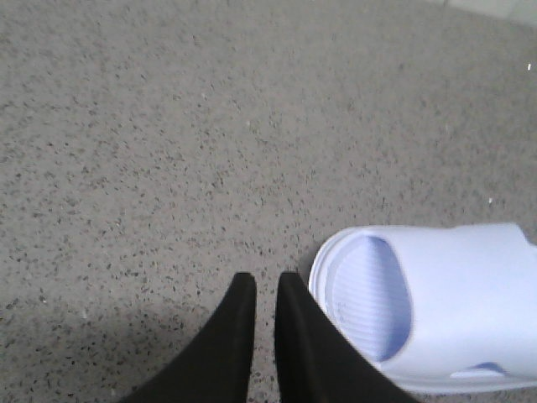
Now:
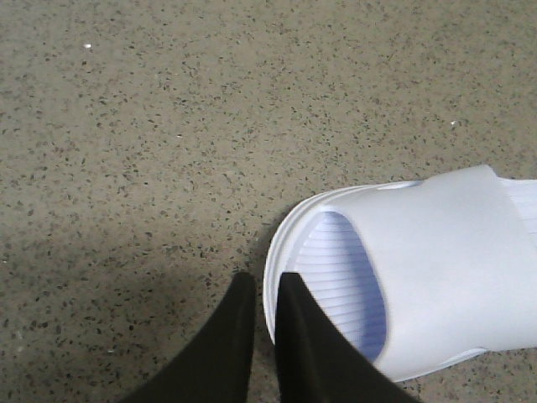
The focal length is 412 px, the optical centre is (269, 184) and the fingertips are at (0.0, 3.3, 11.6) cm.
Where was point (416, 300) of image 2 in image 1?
[437, 313]
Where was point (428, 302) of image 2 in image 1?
[447, 317]
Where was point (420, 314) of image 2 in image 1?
[439, 325]
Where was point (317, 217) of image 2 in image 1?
[361, 238]
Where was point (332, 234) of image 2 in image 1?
[372, 254]
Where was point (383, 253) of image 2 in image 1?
[414, 271]
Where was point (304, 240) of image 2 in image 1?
[346, 253]
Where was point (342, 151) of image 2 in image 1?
[388, 202]
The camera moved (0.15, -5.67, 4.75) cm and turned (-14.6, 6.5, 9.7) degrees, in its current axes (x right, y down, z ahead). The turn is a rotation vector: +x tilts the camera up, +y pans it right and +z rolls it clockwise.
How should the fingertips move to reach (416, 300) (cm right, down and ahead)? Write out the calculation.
Same point in image 1: (437, 313)
Lens distortion: small
With the camera's turn undone = (437, 313) rotated by (14.6, -6.5, -9.7) degrees = (389, 178)
Disparity in y = 178 - 300 = -122 px
Pixels from centre = 178 - 184 = -6 px
Depth = (focal length · move down - pixels from centre · move ahead) / disparity = (412 · (-5.67) - (-6) · 4.75) / (-122) = (-2336.04 - (-28.5)) / (-122) = -2307.54 / (-122) = 18.9 cm
Right of the camera = (x - centre x) · depth / focal length = (416 - 269) · 18.9 / 412 = 6.7 cm
Down from the camera = (y - centre y) · depth / focal length = (300 - 184) · 18.9 / 412 = 5.3 cm
From the fingertips = (right, down, depth) - fingertips = (6.7, 5.3, 18.9) - (0.0, 3.3, 11.6) = (6.7, 2.0, 7.3) cm
Would closing now pinch that exact spot? no
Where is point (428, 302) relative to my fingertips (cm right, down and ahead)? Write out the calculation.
Same point in image 1: (447, 317)
Lens distortion: small
With the camera's turn undone = (447, 317) rotated by (14.6, -6.5, -9.7) degrees = (398, 180)
Disparity in y = 180 - 302 = -122 px
Pixels from centre = 180 - 184 = -4 px
Depth = (focal length · move down - pixels from centre · move ahead) / disparity = (412 · (-5.67) - (-4) · 4.75) / (-122) = (-2336.04 - (-19)) / (-122) = -2317.04 / (-122) = 19.0 cm
Right of the camera = (x - centre x) · depth / focal length = (428 - 269) · 19.0 / 412 = 7.3 cm
Down from the camera = (y - centre y) · depth / focal length = (302 - 184) · 19.0 / 412 = 5.4 cm
From the fingertips = (right, down, depth) - fingertips = (7.3, 5.4, 19.0) - (0.0, 3.3, 11.6) = (7.3, 2.1, 7.4) cm
Would closing now pinch that exact spot? no
